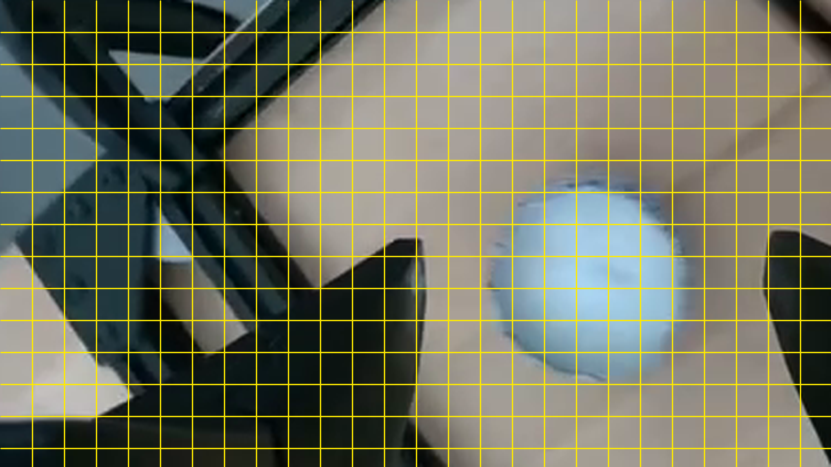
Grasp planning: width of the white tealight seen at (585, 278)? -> around 5.7 cm
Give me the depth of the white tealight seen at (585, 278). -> around 20.9 cm
